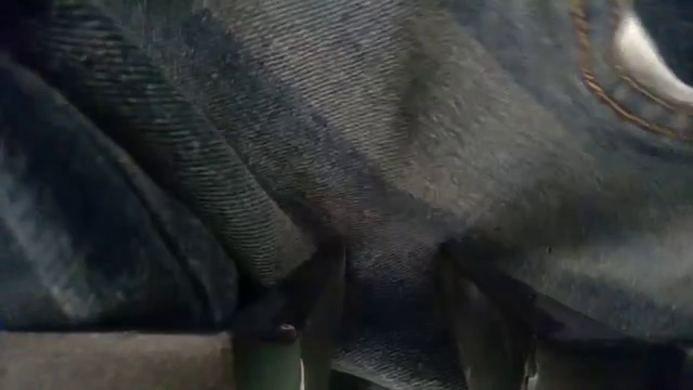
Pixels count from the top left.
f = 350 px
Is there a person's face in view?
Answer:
No, there is no face in view.
how about the spot at pixel (415, 88), is it farther than 200 mm from the camera
Reply YES or NO.
Answer:
NO.
Work out how far the spot at pixel (179, 146) is from the point at pixel (357, 163). Answer in mm. Roughly is fine.
Answer:
45 mm.
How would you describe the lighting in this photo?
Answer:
Dim, with dark shadows
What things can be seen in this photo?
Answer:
Denim fabric and dark gripper fingers
Give me the range from the camera to the point at pixel (357, 163). Answer in mm. Roughly is fine.
Answer:
93 mm.
